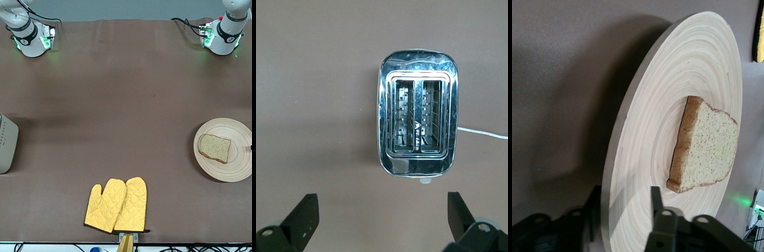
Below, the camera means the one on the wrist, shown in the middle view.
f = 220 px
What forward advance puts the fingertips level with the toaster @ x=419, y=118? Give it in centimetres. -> That'd be 25.7 centimetres.
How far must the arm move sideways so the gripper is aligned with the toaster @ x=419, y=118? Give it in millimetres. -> Maybe 55 millimetres to the right.
